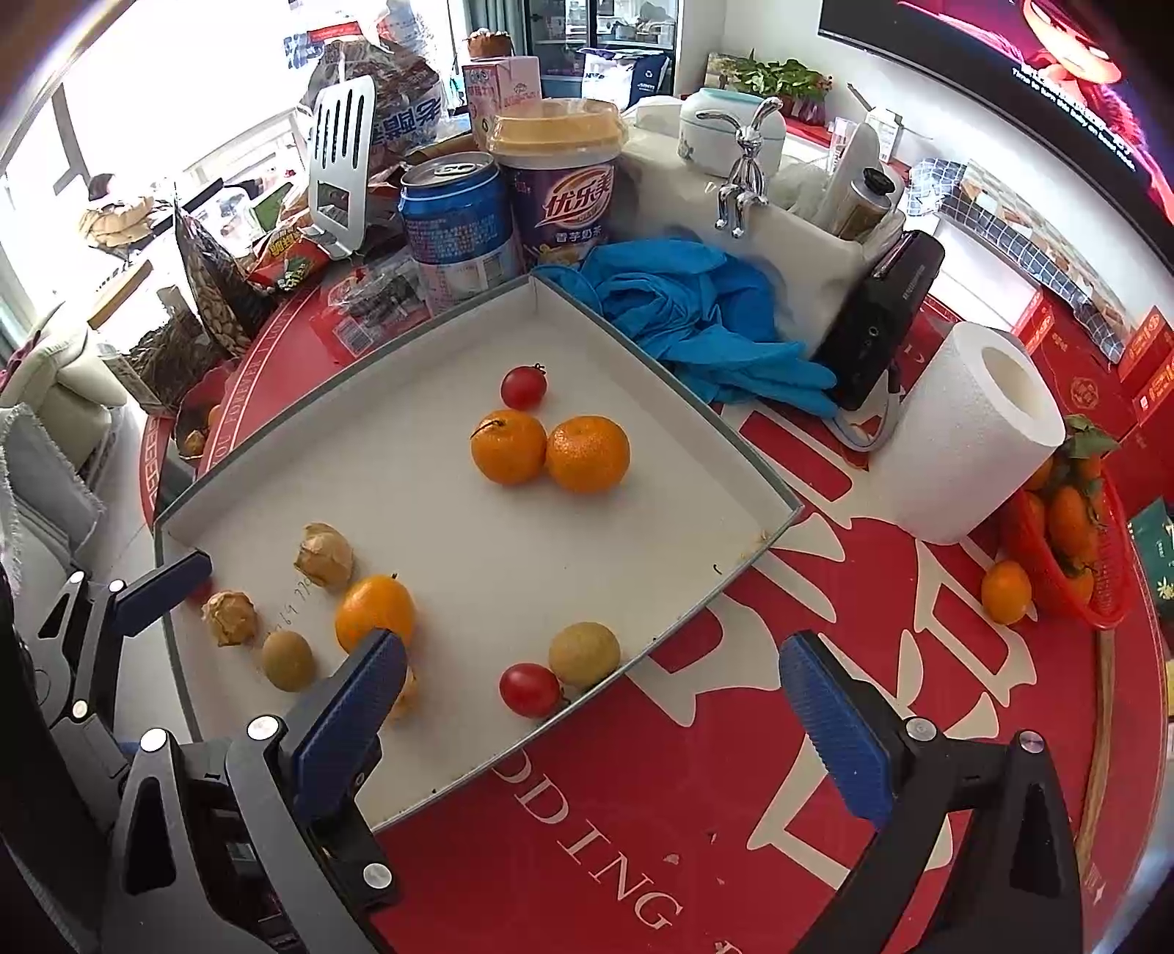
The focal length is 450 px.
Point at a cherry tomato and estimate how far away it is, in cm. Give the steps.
Location: (524, 387)
Opposite edges: (500, 388), (547, 388)
Span in pixels = 547 - 500 = 47 px
Physical span ≈ 2.4 cm
Distance from the camera = focal length · physical span / span in pixels = 450 · 2.4 / 47 = 23.0 cm
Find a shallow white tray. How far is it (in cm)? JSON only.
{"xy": [719, 433], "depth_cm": 20.1}
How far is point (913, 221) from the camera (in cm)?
94.6
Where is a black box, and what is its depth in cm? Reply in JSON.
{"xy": [880, 315], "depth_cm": 18.5}
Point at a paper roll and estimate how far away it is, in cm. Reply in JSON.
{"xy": [961, 433], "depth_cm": 15.0}
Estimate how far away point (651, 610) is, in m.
0.191
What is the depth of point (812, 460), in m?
0.230
